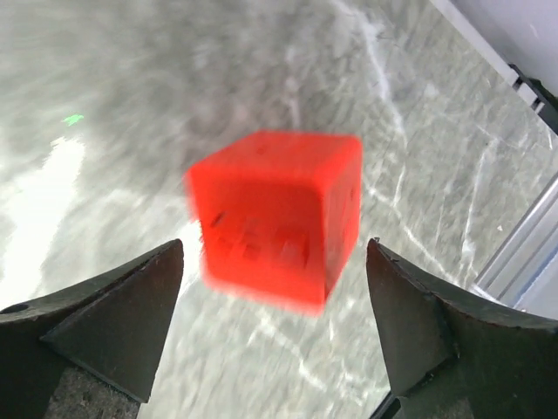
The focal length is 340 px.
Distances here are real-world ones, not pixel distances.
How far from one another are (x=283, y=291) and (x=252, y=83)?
0.104m

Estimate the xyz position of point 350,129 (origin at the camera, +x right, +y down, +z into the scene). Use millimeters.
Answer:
(38, -46, 203)

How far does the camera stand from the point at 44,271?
0.178 metres

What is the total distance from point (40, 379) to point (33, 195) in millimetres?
126

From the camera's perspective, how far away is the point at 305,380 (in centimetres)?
28.4

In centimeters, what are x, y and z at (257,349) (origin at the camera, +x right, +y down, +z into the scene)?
(-2.1, 10.4, 25.1)

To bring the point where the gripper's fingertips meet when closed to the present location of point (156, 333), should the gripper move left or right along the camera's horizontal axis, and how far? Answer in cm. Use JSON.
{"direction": "left", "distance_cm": 4.1}

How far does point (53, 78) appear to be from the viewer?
146 mm

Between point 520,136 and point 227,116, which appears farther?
point 520,136

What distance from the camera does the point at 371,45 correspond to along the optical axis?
0.187 metres

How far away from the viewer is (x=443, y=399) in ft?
0.253

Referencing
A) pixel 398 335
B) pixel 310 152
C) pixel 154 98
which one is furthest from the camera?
pixel 154 98

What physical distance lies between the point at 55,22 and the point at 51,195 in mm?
77

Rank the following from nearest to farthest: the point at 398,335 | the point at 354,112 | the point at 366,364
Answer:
the point at 398,335 → the point at 354,112 → the point at 366,364

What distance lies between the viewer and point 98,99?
15.5 centimetres

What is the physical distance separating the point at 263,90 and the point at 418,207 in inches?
5.56

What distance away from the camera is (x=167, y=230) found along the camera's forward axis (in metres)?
0.191

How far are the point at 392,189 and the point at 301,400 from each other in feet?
0.647

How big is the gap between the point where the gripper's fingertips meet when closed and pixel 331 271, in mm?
28

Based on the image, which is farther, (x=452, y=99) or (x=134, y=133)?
(x=452, y=99)

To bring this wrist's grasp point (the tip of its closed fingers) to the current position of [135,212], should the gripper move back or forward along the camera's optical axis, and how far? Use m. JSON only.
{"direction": "forward", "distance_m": 0.032}

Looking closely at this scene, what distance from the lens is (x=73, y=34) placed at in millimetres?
143

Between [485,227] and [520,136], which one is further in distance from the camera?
[485,227]

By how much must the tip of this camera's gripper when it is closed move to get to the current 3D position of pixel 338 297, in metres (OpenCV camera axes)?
(0.045, 0.048, 0.108)

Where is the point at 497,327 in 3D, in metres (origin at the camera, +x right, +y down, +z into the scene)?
(0.037, 0.021, 0.059)

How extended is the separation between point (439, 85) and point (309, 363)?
22.6cm

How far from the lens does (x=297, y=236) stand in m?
0.129
